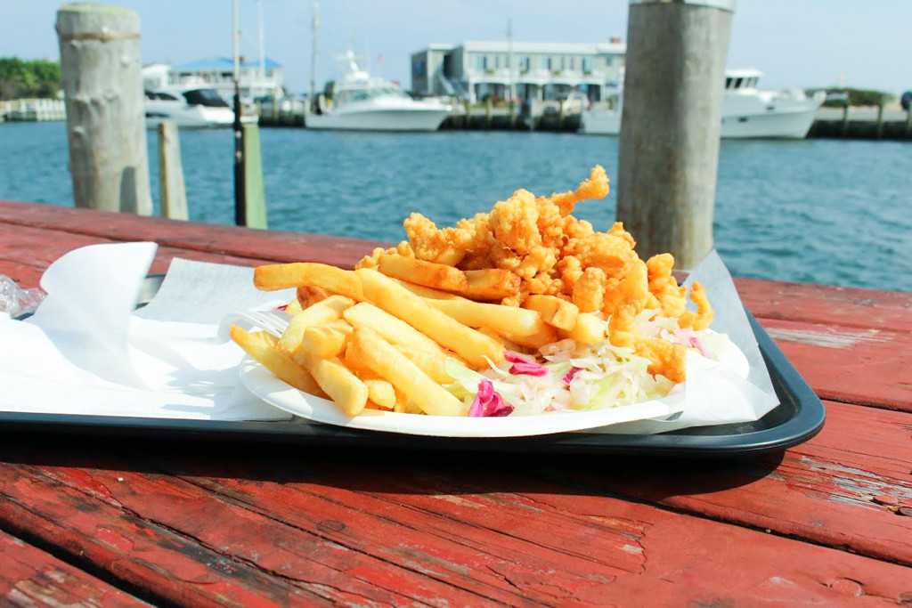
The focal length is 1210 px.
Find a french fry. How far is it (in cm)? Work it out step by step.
Location: (427, 319)
Opposite edges: (354, 273), (499, 361)
Span in the image = sqrt((499 - 354)^2 + (361 - 273)^2) = 170 px
Actual span: about 8.4 cm
Depth = focal length * actual span / span in the image = 1210 * 8.4 / 170 = 59.8 cm
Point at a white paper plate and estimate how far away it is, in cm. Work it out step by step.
Location: (444, 422)
Opposite edges: (248, 389), (678, 411)
Span in the image = sqrt((678 - 248)^2 + (411 - 389)^2) = 431 px
Actual span: about 19.3 cm
Depth = focal length * actual span / span in the image = 1210 * 19.3 / 431 = 54.2 cm
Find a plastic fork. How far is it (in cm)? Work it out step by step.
Location: (257, 320)
Opposite edges: (222, 320), (288, 320)
Span in the image = 288 - 222 = 66 px
Actual span: about 3.6 cm
Depth = focal length * actual span / span in the image = 1210 * 3.6 / 66 = 66.0 cm
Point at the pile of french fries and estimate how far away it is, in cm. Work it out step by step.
Location: (403, 330)
Opposite edges: (231, 336), (606, 325)
Span in the image = sqrt((606 - 231)^2 + (336 - 325)^2) = 375 px
Actual span: about 18.5 cm
Depth = focal length * actual span / span in the image = 1210 * 18.5 / 375 = 59.7 cm
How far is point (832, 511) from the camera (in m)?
0.528
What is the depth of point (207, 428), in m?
0.555
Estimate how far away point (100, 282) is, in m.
0.673
